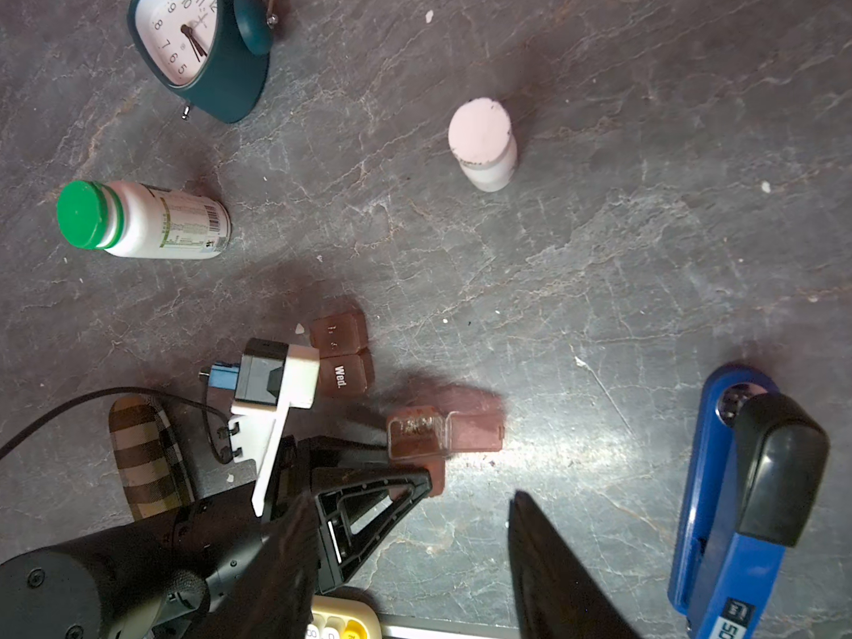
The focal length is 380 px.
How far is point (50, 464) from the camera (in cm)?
44.5
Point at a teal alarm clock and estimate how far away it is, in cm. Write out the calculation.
Location: (200, 24)
Edges: (135, 46), (270, 46)
Apparent size = 270 - 135 = 135 px
Physical size: about 9.8 cm
Depth = focal length * physical size / apparent size = 380 * 9.8 / 135 = 27.6 cm
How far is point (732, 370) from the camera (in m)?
0.227
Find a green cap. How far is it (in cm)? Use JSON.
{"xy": [83, 204], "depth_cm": 23.9}
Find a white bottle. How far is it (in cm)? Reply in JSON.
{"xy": [128, 218], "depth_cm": 25.3}
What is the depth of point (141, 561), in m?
0.190
